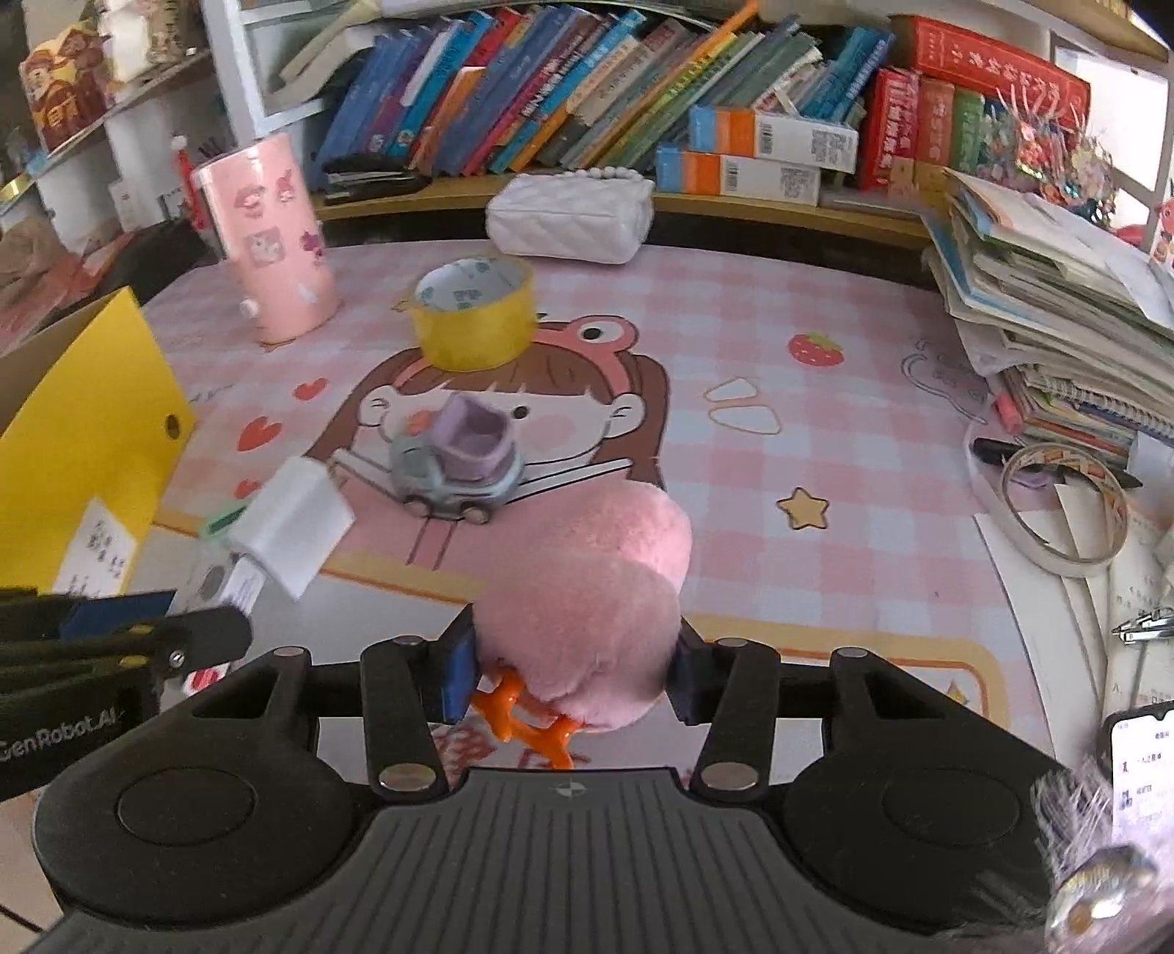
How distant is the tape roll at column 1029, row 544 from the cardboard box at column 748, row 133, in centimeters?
Best guess: 37.4 cm.
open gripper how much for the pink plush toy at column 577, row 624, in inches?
I'd say 1.7 in.
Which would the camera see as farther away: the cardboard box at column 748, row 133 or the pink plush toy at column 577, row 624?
The cardboard box is deeper.
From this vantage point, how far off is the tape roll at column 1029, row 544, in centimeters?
19.6 cm or so.
